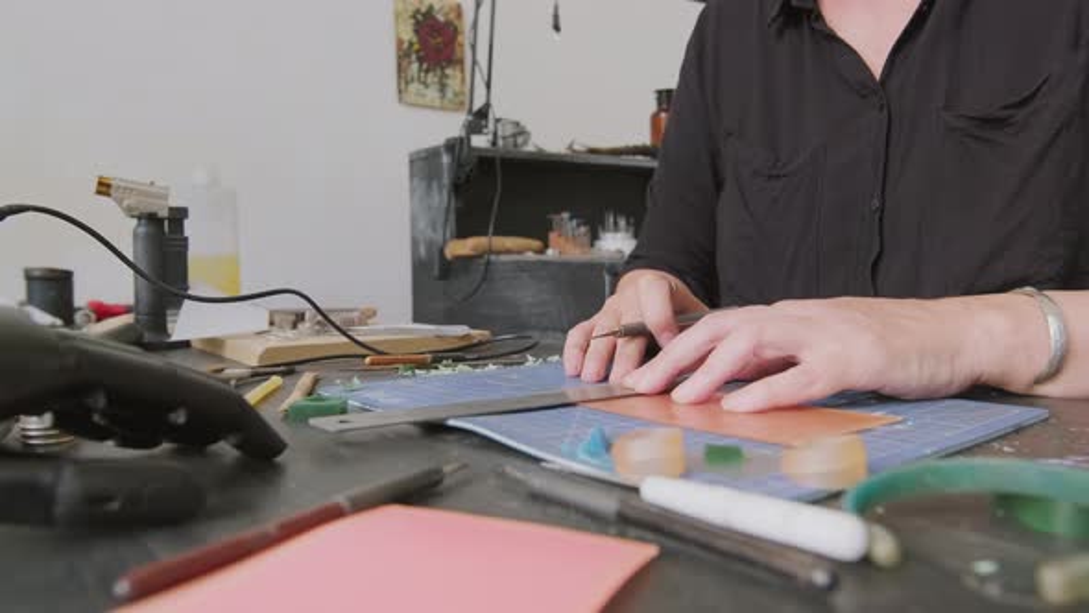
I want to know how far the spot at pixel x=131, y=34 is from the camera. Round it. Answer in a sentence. The camera is 1.51 m from the spot at pixel x=131, y=34.
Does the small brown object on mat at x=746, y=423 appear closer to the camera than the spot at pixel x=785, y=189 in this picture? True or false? true
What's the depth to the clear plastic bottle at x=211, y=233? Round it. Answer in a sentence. That's 1.10 m.
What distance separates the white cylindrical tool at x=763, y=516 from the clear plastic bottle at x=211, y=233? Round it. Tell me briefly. Just about 0.89 m.
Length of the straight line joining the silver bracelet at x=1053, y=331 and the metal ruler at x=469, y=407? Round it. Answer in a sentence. The distance is about 0.32 m.
